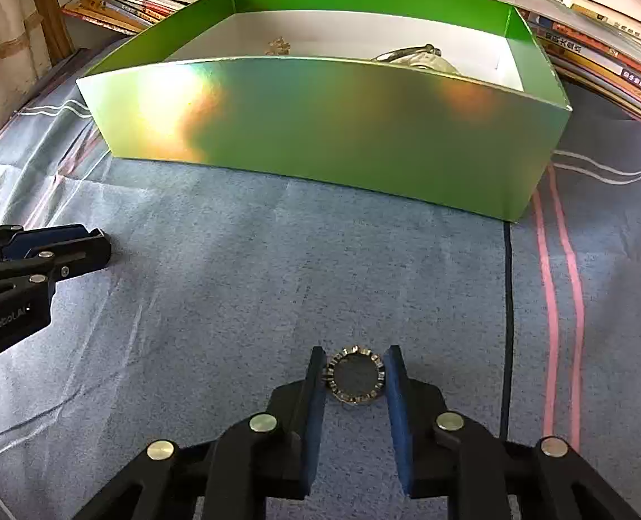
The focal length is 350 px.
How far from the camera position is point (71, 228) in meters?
0.16

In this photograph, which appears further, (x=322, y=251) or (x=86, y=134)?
(x=86, y=134)

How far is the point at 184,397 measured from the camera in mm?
126

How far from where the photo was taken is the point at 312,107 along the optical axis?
14.2 cm

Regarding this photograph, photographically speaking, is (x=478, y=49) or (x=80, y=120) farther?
(x=80, y=120)

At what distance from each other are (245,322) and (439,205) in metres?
0.11

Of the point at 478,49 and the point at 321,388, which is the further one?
the point at 478,49

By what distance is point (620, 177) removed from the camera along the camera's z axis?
169mm

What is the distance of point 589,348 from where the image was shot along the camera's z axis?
116 mm

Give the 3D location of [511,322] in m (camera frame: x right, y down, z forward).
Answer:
(0.081, 0.027, 0.130)

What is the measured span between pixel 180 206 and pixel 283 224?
66 mm

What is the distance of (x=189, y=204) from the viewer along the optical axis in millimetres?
186

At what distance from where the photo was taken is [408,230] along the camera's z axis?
0.16 m

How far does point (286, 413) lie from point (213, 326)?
7.1 cm

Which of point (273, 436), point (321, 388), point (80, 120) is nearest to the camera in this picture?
point (273, 436)

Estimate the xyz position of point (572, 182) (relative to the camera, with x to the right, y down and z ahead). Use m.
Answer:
(0.159, -0.051, 0.173)

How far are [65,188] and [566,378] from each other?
1.122ft

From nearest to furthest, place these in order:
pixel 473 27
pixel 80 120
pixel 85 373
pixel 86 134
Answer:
1. pixel 85 373
2. pixel 473 27
3. pixel 86 134
4. pixel 80 120

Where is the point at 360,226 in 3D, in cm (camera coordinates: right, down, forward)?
(1.9, -1.6, 16.6)

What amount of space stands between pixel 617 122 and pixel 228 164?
31.6cm

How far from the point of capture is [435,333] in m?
0.13

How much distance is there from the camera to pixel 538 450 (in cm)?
5.6
